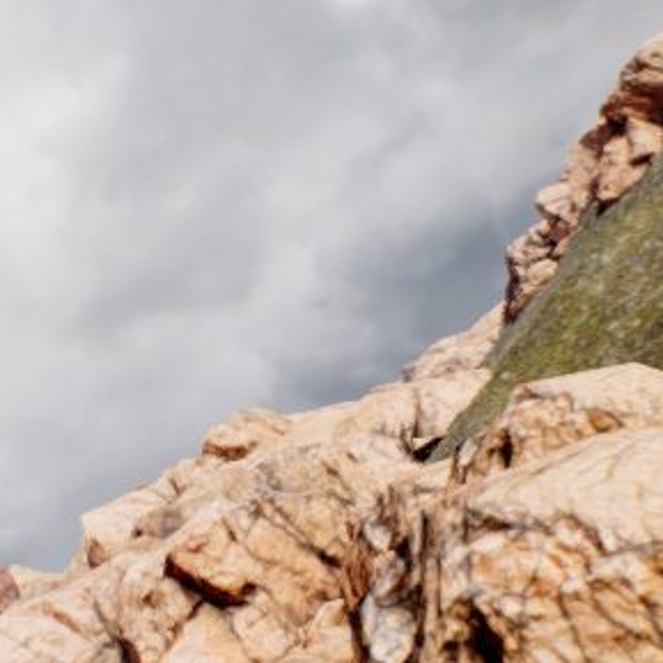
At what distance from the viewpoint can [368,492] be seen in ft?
249

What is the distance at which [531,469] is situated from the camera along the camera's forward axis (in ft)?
63.3

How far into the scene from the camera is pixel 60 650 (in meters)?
70.2

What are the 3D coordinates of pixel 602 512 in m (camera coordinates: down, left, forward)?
(3.78, -5.31, 16.19)

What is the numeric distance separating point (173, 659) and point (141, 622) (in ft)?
23.0

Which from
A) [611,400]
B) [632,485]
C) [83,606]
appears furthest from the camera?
[83,606]

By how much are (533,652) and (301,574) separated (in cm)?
5429

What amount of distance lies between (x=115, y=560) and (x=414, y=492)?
41.7 meters

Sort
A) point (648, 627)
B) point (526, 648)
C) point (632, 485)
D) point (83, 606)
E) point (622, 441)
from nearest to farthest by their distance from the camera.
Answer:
point (648, 627)
point (526, 648)
point (632, 485)
point (622, 441)
point (83, 606)

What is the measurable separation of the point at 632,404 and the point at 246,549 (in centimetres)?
4490

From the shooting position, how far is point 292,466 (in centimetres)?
7321

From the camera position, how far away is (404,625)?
68.6 feet

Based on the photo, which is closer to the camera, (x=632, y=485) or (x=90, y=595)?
(x=632, y=485)

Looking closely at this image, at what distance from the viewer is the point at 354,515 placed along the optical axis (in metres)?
57.9

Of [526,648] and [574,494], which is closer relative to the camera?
[526,648]

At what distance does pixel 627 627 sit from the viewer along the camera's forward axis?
14607 millimetres

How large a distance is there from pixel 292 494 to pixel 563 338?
31.1m

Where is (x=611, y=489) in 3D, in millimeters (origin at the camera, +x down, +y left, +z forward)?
(3444, -5707, 16878)

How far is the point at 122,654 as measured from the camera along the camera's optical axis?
70.1 meters

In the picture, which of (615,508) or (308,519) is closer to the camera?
(615,508)

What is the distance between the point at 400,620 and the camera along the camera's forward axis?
69.1 ft

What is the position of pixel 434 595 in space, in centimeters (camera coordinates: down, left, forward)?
(640, -230, 1812)

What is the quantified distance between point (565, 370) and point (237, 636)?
3882cm
